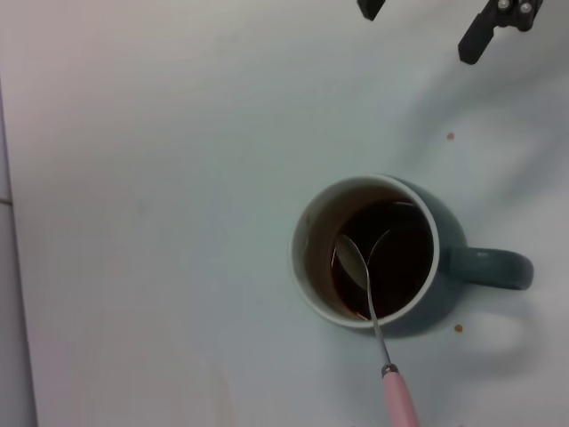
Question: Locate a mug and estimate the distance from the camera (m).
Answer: x=373, y=248, 0.36m

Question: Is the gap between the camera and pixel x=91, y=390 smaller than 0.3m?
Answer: no

